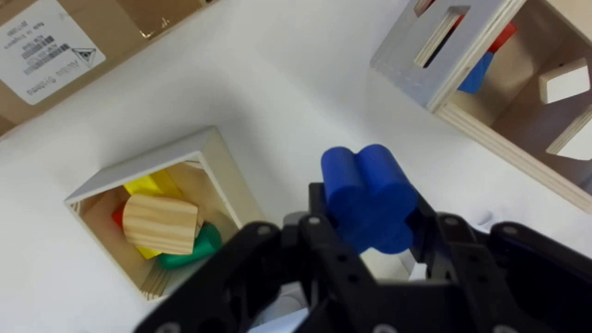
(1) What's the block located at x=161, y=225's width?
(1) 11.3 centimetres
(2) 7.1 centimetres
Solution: 2
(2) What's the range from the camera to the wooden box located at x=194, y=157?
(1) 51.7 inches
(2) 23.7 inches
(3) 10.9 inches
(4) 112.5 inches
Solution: 3
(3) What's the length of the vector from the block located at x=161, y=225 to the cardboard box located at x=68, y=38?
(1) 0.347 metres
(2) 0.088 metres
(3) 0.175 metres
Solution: 3
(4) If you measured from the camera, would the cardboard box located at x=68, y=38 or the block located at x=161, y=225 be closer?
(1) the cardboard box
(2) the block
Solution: 1
